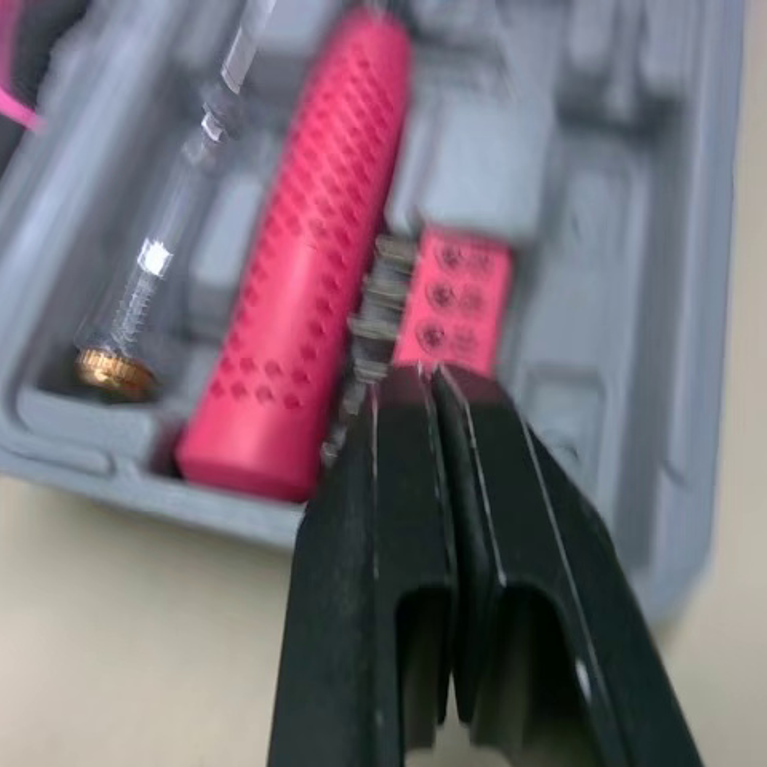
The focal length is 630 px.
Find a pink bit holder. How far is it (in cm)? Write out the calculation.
Pixel: (459, 298)
Opposite edges: (408, 294), (502, 312)
Span in pixels = √((502 - 408)² + (312 - 294)²) = 96 px
True span ≈ 1.6 cm
Depth = focal length × true span / span in pixels = 630 × 1.6 / 96 = 10.5 cm
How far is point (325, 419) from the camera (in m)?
0.11
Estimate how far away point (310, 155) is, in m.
0.12
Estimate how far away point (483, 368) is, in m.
0.10
